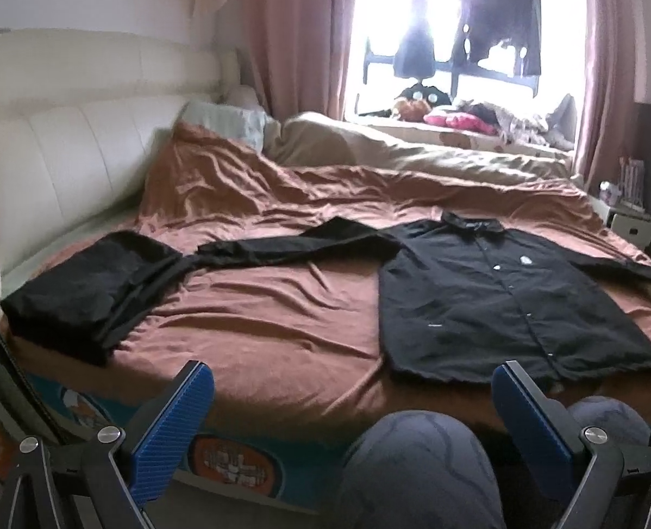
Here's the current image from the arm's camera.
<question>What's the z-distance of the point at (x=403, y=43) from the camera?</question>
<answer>approx. 71.0 in</answer>
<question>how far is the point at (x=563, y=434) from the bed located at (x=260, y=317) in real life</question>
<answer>approx. 18.2 in</answer>
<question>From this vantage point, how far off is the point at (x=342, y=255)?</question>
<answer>approx. 27.7 in</answer>
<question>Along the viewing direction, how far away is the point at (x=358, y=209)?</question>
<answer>approx. 39.5 in</answer>
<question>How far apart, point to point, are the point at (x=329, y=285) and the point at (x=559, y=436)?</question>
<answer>approx. 21.3 in</answer>
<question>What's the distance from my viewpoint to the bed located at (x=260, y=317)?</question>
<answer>approx. 19.4 in</answer>
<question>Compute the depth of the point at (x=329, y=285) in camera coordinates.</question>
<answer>approx. 23.6 in</answer>
